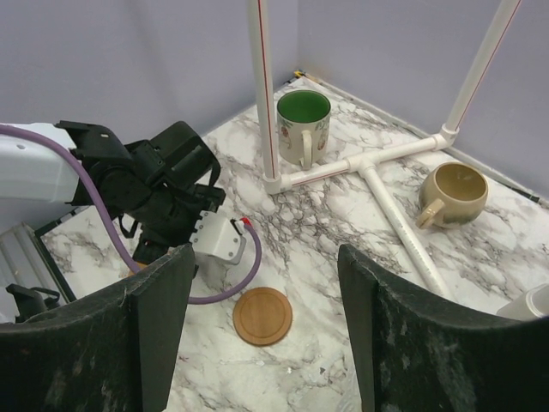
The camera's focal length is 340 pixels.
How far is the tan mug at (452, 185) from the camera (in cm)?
57.5
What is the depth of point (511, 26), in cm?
50.9
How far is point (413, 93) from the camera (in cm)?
71.3
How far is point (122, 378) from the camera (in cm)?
8.4
